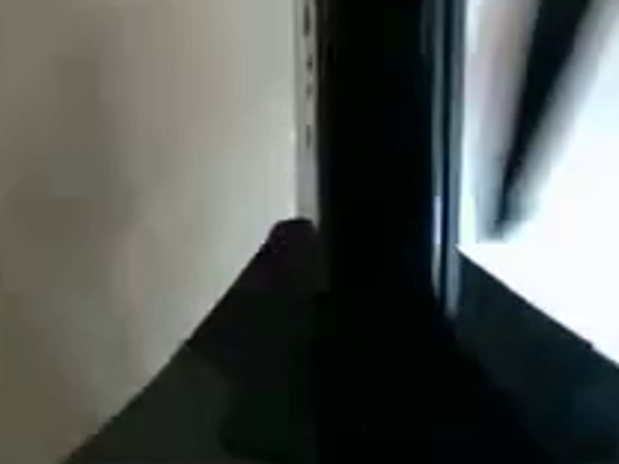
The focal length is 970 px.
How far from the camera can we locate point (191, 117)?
0.530ft

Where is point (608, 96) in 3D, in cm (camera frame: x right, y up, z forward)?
(8.4, 3.8, 27.2)

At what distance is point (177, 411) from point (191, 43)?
4.13 inches

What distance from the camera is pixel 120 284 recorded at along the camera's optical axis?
0.15 meters

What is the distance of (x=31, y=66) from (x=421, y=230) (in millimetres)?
84

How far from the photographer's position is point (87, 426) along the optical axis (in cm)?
14.5

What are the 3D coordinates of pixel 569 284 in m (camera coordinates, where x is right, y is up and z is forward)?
(0.065, -0.012, 0.249)

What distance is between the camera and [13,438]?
0.14m

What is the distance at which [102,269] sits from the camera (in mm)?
148

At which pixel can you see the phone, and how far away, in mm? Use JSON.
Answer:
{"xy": [376, 25], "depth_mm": 71}

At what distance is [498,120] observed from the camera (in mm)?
229

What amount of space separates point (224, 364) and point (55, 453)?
7.6cm

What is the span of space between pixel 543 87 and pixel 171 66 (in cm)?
6.0

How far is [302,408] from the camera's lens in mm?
68

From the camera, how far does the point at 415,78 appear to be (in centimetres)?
7.3
